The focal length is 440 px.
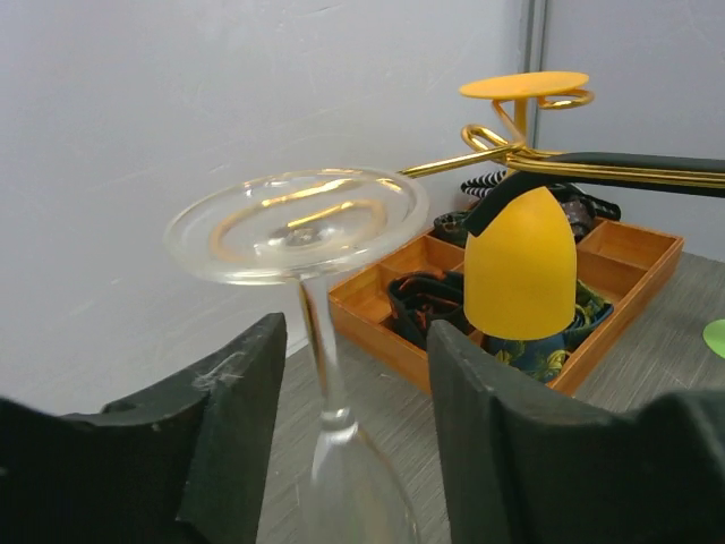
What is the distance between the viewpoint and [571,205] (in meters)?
0.534

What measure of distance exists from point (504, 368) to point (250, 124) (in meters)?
0.373

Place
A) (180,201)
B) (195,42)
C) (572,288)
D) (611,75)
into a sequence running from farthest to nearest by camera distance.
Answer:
(611,75), (180,201), (195,42), (572,288)

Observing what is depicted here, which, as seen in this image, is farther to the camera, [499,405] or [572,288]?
[572,288]

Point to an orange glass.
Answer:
[521,266]

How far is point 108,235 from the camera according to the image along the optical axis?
14.05 inches

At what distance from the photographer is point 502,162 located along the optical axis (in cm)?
18.0

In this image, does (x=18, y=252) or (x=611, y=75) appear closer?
(x=18, y=252)

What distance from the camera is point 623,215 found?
66.6 centimetres

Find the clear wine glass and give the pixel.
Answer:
(297,221)

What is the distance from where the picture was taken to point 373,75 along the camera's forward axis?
484mm

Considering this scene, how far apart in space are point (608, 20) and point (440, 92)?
0.801 feet

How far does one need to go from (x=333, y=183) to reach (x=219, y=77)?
0.295 meters

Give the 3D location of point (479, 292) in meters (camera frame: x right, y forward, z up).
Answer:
(0.085, 0.323, -0.014)

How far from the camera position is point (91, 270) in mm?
356

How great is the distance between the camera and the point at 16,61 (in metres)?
0.286

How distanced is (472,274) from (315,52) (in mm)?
270

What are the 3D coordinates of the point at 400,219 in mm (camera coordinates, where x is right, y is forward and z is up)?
(10, 113, 14)

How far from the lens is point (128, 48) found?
324 mm
